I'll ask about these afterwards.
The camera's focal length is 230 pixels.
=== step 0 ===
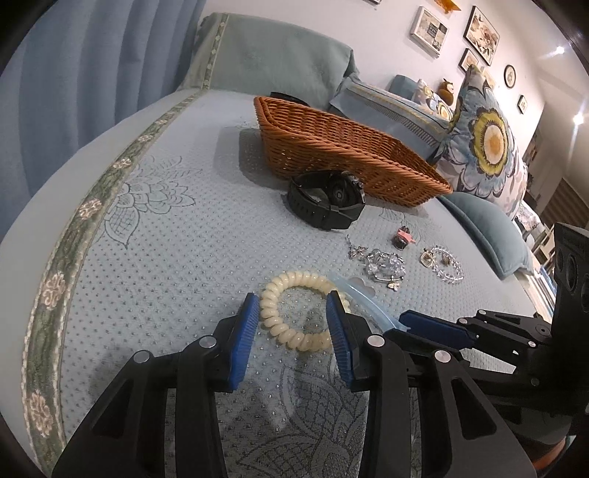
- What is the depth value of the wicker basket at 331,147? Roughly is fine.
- The wicker basket at 331,147 sits about 19 cm away.
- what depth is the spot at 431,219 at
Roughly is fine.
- Close to 32 cm.
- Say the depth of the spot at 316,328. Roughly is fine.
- That's 13 cm.
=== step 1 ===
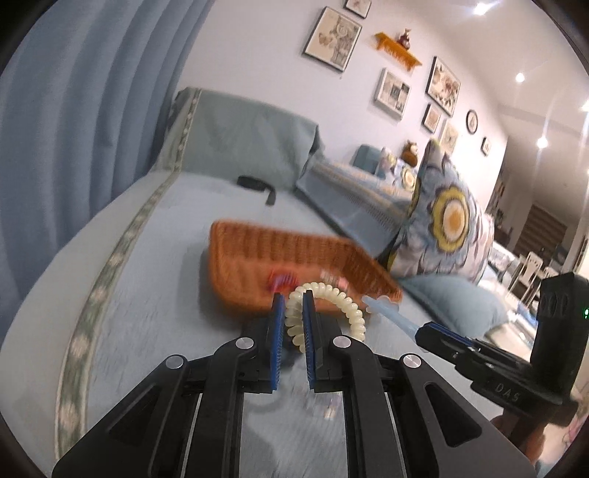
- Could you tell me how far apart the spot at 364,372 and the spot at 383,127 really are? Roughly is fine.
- About 175 cm, straight-line.
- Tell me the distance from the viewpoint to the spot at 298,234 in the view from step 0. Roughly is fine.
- Its depth is about 18 cm.
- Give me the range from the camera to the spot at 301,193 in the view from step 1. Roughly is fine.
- About 114 cm.
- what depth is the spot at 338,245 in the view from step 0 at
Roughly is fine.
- 19 cm from the camera.
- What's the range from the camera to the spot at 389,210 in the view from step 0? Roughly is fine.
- 27 cm from the camera.
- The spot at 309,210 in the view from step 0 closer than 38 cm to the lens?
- Yes.
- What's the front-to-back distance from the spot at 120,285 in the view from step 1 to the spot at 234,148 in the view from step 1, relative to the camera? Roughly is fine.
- By about 79 cm.
